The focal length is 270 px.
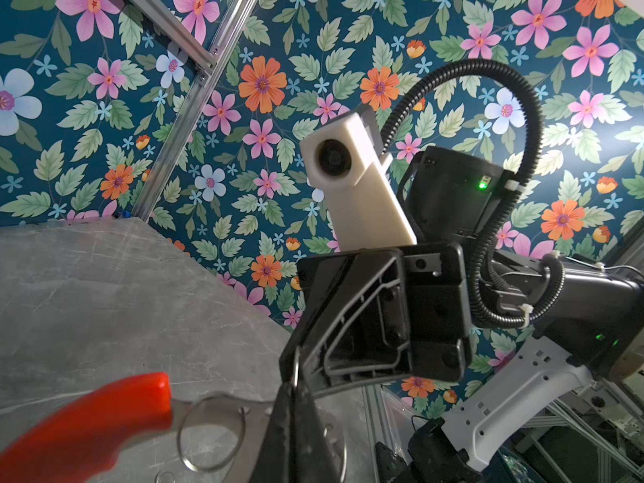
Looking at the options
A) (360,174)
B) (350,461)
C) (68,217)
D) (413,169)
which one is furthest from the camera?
(68,217)

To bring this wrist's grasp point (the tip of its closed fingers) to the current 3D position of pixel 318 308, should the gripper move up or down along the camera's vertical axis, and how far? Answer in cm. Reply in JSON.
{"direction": "up", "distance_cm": 2.2}

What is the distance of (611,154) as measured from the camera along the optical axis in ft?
2.148

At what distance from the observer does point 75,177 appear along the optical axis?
47.1 centimetres

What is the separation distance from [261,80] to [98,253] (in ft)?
1.659

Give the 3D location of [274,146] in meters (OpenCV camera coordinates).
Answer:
(-0.124, -0.223, 0.676)

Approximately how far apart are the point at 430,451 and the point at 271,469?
0.482 m

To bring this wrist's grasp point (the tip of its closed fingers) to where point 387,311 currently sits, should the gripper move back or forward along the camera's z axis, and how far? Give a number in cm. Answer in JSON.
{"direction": "forward", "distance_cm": 5.9}

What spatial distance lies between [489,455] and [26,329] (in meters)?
0.620

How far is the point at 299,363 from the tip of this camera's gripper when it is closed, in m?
0.014

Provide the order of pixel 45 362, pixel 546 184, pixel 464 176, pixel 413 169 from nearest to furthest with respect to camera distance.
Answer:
pixel 464 176 < pixel 413 169 < pixel 45 362 < pixel 546 184

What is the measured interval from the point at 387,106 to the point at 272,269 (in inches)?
18.65

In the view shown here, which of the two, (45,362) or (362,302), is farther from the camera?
(45,362)

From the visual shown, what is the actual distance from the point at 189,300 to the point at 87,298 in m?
0.175

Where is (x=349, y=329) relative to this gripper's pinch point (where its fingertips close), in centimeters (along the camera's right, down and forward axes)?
(2.5, -0.6, 6.1)

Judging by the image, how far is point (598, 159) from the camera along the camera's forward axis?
657mm

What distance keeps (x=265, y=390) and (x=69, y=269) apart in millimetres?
372

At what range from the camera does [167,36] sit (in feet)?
1.620

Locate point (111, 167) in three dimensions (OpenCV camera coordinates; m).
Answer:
(-0.450, -0.148, 0.536)

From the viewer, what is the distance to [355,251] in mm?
174

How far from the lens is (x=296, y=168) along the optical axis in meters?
0.683

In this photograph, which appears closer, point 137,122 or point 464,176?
point 464,176

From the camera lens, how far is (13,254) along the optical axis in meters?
0.350

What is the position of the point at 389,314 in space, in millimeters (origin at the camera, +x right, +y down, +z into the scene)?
(36, 38, 152)

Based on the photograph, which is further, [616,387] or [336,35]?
[336,35]

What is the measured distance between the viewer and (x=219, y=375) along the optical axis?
425 millimetres

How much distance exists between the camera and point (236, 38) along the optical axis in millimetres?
630
